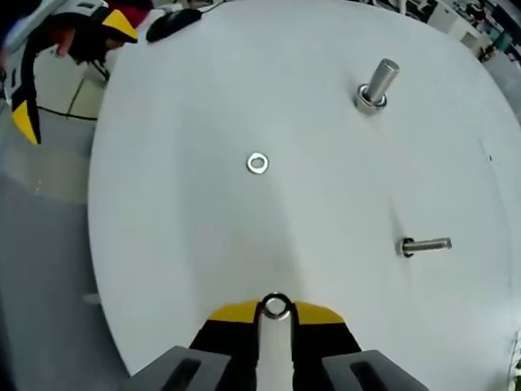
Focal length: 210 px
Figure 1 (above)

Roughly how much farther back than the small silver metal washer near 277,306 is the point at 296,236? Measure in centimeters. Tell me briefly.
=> Roughly 4.0 cm.
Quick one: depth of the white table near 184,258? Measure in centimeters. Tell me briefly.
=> Roughly 15.6 cm.
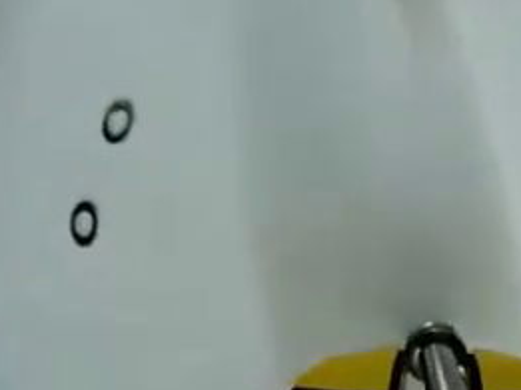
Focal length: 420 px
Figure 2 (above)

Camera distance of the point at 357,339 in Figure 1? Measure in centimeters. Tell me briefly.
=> 13.0 cm or so.
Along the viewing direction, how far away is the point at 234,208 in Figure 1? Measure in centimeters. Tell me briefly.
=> It's roughly 16.6 cm from the lens.
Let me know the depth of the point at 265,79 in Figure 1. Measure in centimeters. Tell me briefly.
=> Maybe 20.6 cm.
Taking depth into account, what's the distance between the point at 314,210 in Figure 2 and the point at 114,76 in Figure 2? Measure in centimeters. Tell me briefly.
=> About 11.5 cm.
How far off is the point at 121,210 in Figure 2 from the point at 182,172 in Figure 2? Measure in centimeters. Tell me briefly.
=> ~3.4 cm
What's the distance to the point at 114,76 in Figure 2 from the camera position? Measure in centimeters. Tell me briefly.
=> It's roughly 18.8 cm from the lens.
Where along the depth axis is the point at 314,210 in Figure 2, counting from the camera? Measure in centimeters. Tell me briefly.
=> I'd say 14.6 cm.
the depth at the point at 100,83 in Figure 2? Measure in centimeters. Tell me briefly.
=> Roughly 19.0 cm from the viewpoint.
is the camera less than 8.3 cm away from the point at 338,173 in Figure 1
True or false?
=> False
